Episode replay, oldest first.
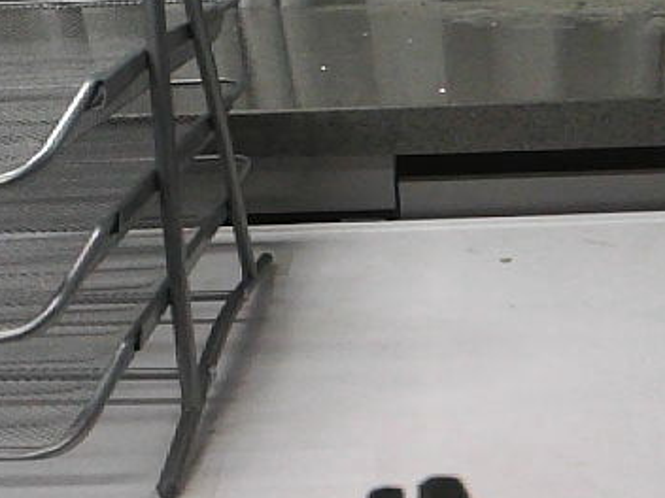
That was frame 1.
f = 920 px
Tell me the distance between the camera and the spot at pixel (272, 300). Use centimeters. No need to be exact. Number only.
62
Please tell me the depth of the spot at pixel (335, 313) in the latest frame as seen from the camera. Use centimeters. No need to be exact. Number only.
60
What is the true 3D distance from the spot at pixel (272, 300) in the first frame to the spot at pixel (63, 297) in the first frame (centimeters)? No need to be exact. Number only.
25
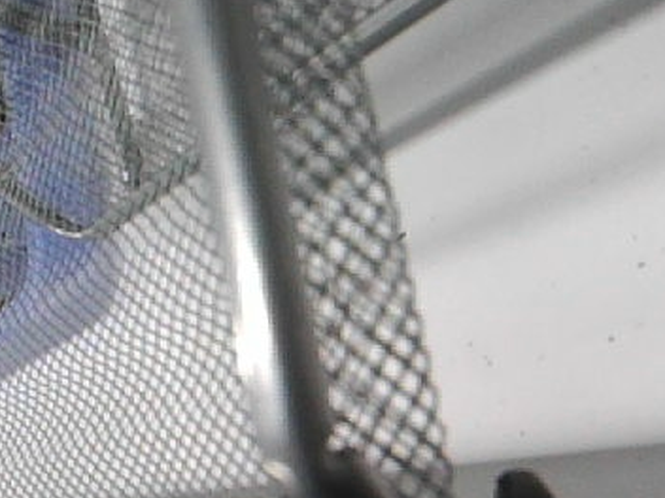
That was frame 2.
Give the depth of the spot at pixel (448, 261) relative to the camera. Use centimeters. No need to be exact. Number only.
21
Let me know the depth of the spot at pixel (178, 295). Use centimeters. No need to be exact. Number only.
22
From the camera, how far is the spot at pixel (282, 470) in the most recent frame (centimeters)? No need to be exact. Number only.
8
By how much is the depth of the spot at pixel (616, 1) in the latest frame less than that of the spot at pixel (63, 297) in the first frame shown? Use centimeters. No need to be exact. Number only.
22
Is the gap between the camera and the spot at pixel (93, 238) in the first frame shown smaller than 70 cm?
yes
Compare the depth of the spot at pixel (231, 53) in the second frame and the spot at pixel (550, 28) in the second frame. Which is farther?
spot at pixel (550, 28) in the second frame
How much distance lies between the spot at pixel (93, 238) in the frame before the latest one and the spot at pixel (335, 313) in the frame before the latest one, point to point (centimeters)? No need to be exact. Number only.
23
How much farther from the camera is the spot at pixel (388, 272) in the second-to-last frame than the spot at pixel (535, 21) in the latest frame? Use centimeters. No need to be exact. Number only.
47
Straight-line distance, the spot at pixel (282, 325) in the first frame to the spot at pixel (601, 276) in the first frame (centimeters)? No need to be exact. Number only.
22
